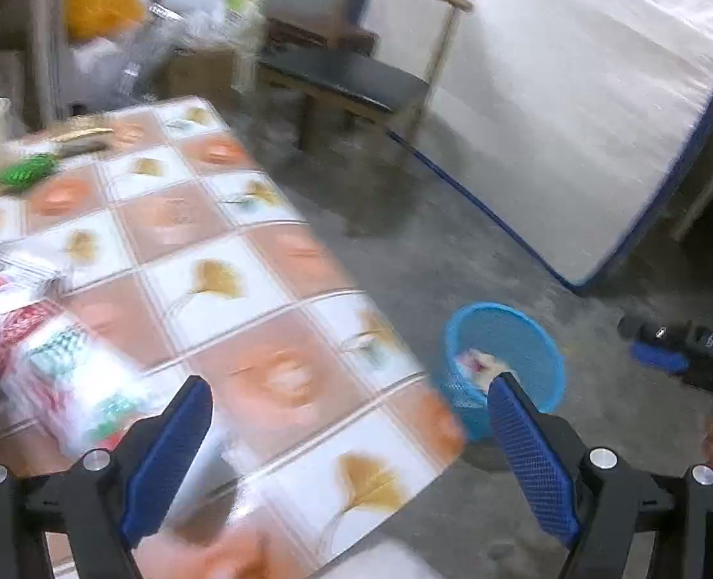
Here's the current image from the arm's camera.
Query: Farther one, pixel x=95, y=306 or pixel x=193, y=78?
a. pixel x=95, y=306 b. pixel x=193, y=78
Result: b
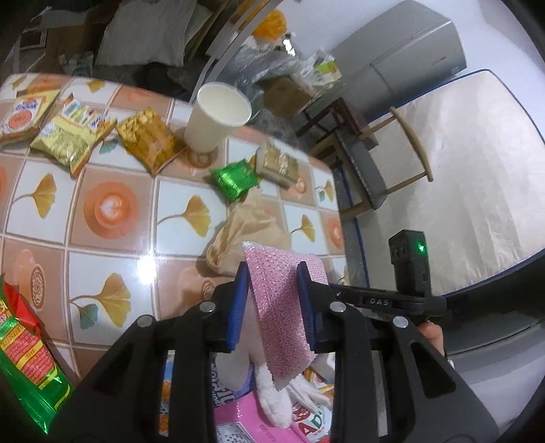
Query: Farther one, pixel x=407, y=68 or pixel x=231, y=193?
a. pixel x=231, y=193 b. pixel x=407, y=68
Result: b
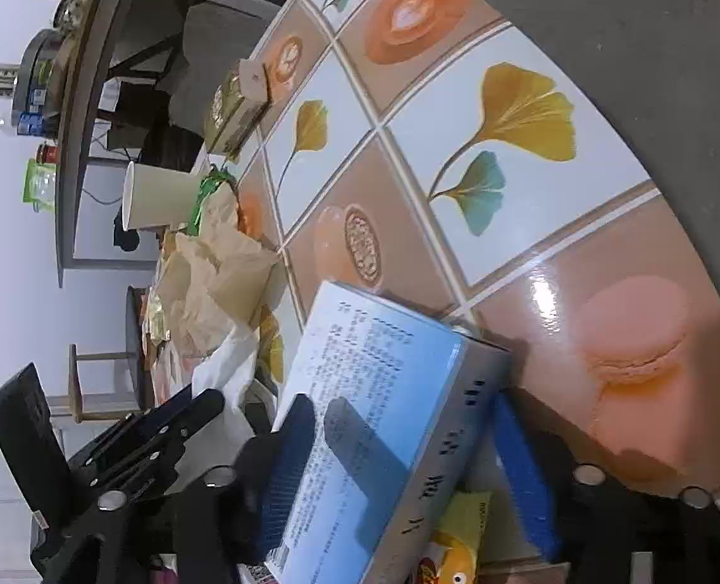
Query: Farther one, pixel x=429, y=456 or pixel x=442, y=255?
a. pixel x=442, y=255 b. pixel x=429, y=456
Result: a
